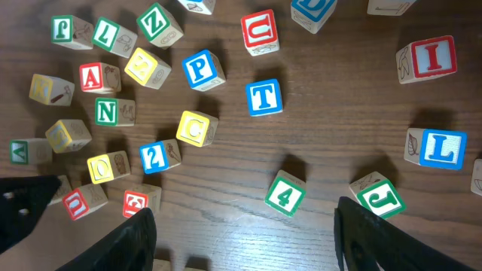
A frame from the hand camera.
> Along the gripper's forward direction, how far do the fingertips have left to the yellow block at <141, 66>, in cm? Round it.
Still 19 centimetres.
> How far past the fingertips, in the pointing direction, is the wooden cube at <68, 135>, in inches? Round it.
Something like 7 inches.
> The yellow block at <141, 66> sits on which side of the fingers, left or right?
Hmm, left.
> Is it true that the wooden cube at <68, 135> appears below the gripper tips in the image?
No.
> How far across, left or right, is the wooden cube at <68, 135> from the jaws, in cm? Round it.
For the wooden cube at <68, 135>: 20 centimetres left.
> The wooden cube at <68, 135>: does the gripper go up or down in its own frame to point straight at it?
It's down.
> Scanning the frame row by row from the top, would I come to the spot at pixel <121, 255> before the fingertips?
No.
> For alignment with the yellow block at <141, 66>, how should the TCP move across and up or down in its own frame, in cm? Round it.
It's 10 centimetres left and 3 centimetres up.
